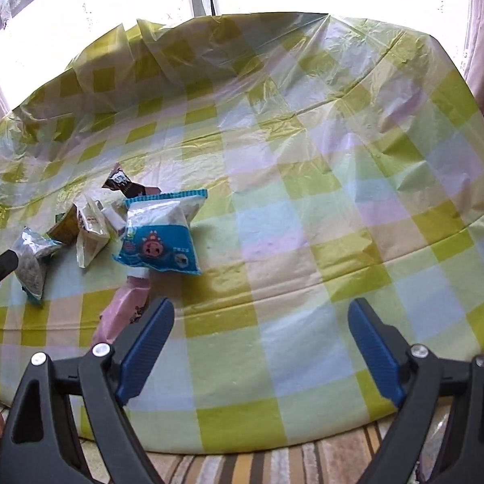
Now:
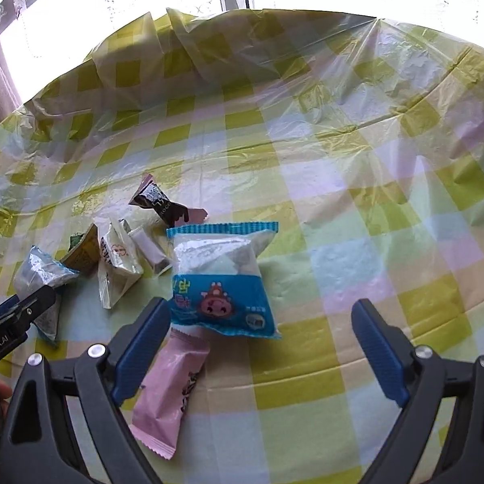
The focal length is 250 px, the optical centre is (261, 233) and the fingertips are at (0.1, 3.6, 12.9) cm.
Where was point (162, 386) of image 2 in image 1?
[113, 314]
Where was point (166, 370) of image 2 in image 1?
[117, 303]
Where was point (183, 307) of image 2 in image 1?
[130, 251]
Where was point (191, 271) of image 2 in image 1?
[138, 225]
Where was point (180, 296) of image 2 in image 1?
[128, 242]
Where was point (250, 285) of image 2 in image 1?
[177, 232]
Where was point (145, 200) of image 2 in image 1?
[113, 182]
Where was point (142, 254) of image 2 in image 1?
[110, 224]
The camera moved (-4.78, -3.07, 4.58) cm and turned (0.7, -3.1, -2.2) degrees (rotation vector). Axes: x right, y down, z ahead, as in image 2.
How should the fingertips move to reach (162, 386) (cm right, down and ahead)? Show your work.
In image 1: (113, 314)
Lens distortion: too large to triangulate
Estimated depth ~ 11.5 cm
Right of the camera ~ -5.7 cm
Down from the camera ~ 8.8 cm
Offset = (right, down, depth) - fingertips = (-5.7, 8.8, 11.5) - (0.1, 3.6, 12.9) = (-5.8, 5.2, -1.4) cm
If I closed now, would that point be between the fingertips? no
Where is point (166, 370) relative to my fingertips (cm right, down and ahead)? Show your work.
In image 1: (117, 303)
Lens distortion: too large to triangulate
Estimated depth ~ 12.4 cm
Right of the camera ~ -5.7 cm
Down from the camera ~ 8.1 cm
Offset = (right, down, depth) - fingertips = (-5.7, 8.1, 12.4) - (0.1, 3.6, 12.9) = (-5.8, 4.5, -0.5) cm
If I closed now, would that point be between the fingertips? no
